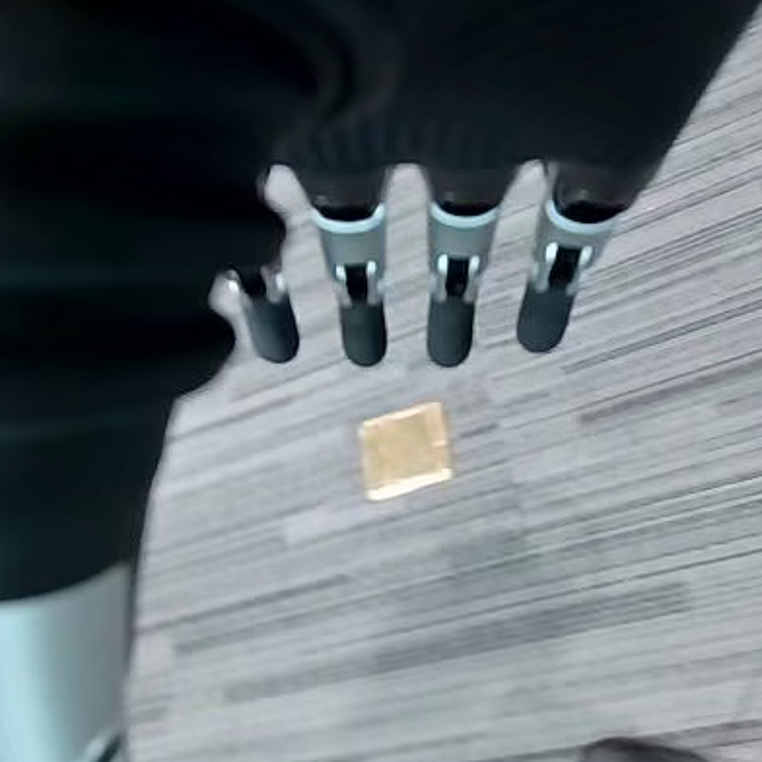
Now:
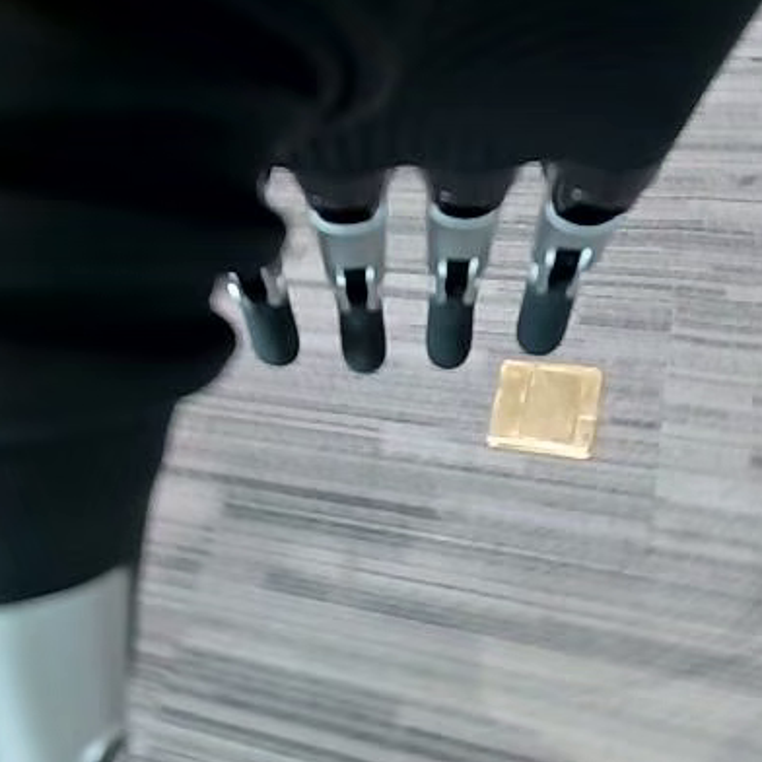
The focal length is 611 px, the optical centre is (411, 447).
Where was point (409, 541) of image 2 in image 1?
[333, 610]
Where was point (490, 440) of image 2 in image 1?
[370, 495]
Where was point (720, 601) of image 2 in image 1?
[596, 549]
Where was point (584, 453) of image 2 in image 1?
[447, 474]
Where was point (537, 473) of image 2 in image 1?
[415, 505]
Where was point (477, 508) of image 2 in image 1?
[377, 556]
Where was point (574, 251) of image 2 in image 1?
on the gripper
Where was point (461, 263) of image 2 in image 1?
on the gripper
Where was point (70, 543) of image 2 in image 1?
on the gripper
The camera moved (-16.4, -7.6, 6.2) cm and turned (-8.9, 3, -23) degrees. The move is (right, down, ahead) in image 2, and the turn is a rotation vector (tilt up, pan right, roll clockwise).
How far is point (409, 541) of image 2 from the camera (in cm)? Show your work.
In image 1: (333, 610)
Lens distortion: small
Without the rotation = (333, 610) rotated by (8.9, -3, 23) degrees = (265, 467)
Parallax in x = 265 - 409 = -144 px
Pixels from centre = 265 - 411 = -146 px
Depth = (focal length · move right - pixels from centre · move ahead) / parallax = (611 · (-16.4) - (-146) · 6.2) / (-144) = (-10020.4 - (-905.2)) / (-144) = -9115.2 / (-144) = 63.3 cm
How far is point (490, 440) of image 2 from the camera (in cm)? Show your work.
In image 1: (370, 495)
Lens distortion: small
Without the rotation = (370, 495) rotated by (8.9, -3, 23) degrees = (342, 376)
Parallax in x = 342 - 490 = -148 px
Pixels from centre = 342 - 411 = -69 px
Depth = (focal length · move right - pixels from centre · move ahead) / parallax = (611 · (-16.4) - (-69) · 6.2) / (-148) = (-10020.4 - (-427.8)) / (-148) = -9592.6 / (-148) = 64.8 cm
